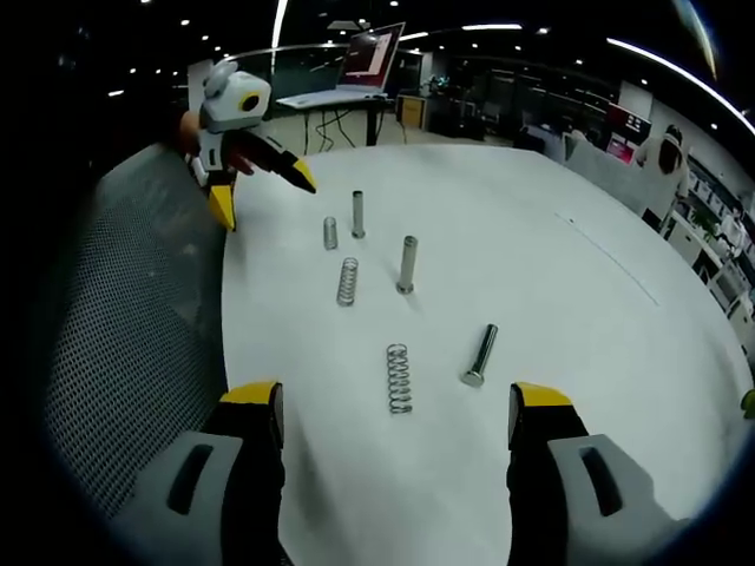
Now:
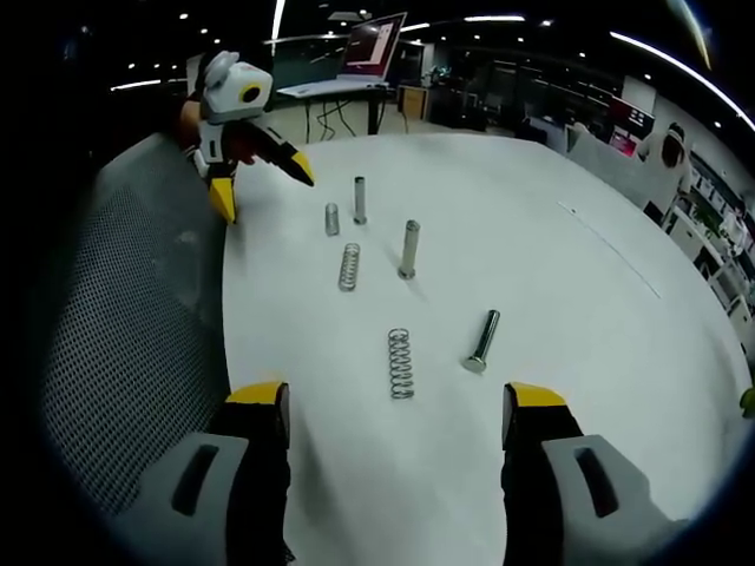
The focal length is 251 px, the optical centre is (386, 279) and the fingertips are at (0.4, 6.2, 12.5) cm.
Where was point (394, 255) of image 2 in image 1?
[392, 269]
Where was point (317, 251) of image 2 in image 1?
[316, 265]
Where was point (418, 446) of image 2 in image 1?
[416, 457]
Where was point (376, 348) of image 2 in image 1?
[375, 362]
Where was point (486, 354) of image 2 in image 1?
[484, 368]
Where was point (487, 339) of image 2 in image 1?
[485, 353]
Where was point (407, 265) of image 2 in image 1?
[405, 280]
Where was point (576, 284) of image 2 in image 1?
[574, 294]
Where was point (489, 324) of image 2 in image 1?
[487, 339]
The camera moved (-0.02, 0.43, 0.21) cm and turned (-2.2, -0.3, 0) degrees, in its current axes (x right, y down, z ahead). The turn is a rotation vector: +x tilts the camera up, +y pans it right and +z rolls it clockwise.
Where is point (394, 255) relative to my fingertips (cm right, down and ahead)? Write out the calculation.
Match in image 1: (392, 269)
Lens distortion: small
Corrected for the turn = (392, 269) rotated by (2.2, 0.3, 0) degrees = (393, 259)
Disparity in y = 259 − 255 = 4 px, too small to triangulate
Estimated depth ≈ 26.2 cm
Right of the camera = (x − centre x) × depth / focal length = (394 − 386) × 26.2 / 251 = 0.8 cm
Down from the camera = (y − centre y) × depth / focal length = (255 − 279) × 26.2 / 251 = -2.5 cm
From the fingertips = (right, down, depth) − fingertips = (0.8, -2.5, 26.2) − (0.4, 6.2, 12.5) = (0.4, -8.7, 13.7) cm
Between the fingers? no
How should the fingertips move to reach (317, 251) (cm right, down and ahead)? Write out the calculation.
Match in image 1: (316, 265)
Lens distortion: small
Corrected for the turn = (316, 265) rotated by (2.2, 0.3, 0) degrees = (317, 255)
Disparity in y = 255 − 251 = 4 px, too small to triangulate
Estimated depth ≈ 26.3 cm
Right of the camera ≈ -7.4 cm
Down from the camera ≈ -3.0 cm
From the fingertips = (right, down, depth) − fingertips = (-7.4, -3.0, 26.3) − (0.4, 6.2, 12.5) = (-7.8, -9.2, 13.8) cm
Between the fingers? no
